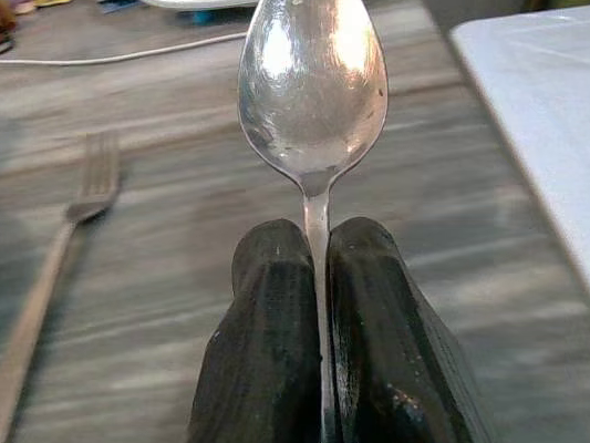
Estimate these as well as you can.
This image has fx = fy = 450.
From where the picture was taken, the spoon near (311,65) is about 0.115 metres away.
Point (580,416) sits 0.125 metres from the camera.
The distance from the camera to point (176,244) minus the distance to point (306,93) comes out to 0.076 metres.
The distance between the lens and point (225,364) is 0.062 metres.
Between the spoon near (311,65) and point (141,35), the distance is 0.329 metres.
Relative to the camera, point (308,105) sits at a depth of 0.116 metres.
The camera is separated from point (395,4) by 0.346 metres.
Looking through the camera, point (141,35) is about 0.387 metres away.
